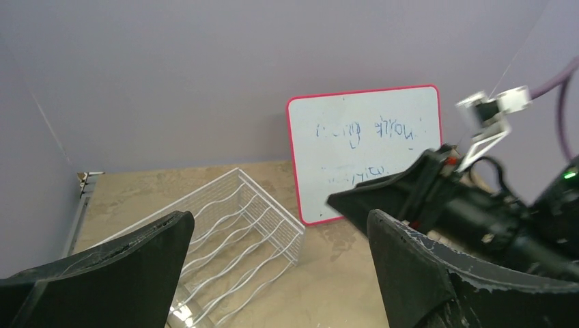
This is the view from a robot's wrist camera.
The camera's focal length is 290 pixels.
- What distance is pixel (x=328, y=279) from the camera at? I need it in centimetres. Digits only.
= 62.1
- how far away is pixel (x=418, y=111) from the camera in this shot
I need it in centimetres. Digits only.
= 74.9
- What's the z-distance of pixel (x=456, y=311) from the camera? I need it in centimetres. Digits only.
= 7.0
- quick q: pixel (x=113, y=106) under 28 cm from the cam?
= no
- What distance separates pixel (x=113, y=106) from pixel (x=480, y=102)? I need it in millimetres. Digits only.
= 697
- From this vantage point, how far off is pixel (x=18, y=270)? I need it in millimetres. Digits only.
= 507
